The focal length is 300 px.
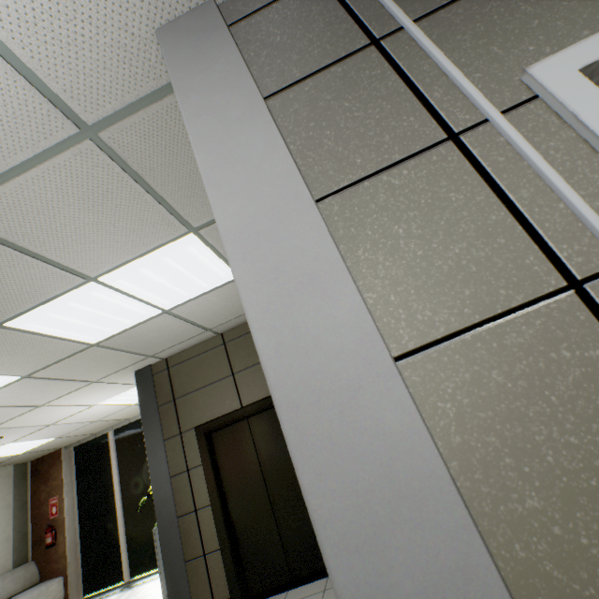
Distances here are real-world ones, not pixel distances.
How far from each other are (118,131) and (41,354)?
9.85 feet

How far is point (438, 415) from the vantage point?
0.64 meters

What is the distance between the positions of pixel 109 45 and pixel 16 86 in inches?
17.8

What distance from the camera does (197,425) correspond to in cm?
434

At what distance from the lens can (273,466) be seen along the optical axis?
4047 mm

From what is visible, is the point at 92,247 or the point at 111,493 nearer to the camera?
the point at 92,247

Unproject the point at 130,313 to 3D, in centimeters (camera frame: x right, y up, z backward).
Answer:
(-185, -15, -328)

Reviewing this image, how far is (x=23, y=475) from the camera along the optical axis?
7559 mm

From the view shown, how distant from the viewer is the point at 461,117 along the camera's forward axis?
86cm

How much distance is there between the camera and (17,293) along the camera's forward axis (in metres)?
2.42

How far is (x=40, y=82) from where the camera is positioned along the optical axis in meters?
1.36

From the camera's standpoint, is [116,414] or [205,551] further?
[116,414]

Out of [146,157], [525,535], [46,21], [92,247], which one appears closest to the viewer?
[525,535]

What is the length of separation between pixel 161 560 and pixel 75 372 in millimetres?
2910

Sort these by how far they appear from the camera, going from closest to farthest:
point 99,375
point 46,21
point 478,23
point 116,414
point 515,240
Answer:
point 515,240
point 478,23
point 46,21
point 99,375
point 116,414

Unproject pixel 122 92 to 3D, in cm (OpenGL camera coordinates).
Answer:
(-88, 103, -148)

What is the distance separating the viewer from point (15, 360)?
330cm

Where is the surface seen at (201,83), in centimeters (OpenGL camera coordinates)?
(-37, 82, -113)

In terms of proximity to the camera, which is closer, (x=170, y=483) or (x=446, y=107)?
(x=446, y=107)

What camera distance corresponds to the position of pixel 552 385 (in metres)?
0.61

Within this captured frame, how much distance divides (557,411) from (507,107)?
0.80 metres

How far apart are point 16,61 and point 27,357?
3.19 m

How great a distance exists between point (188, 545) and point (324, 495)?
14.9ft
